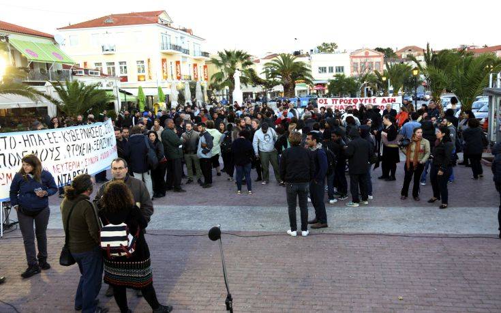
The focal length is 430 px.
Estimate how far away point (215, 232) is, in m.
4.281
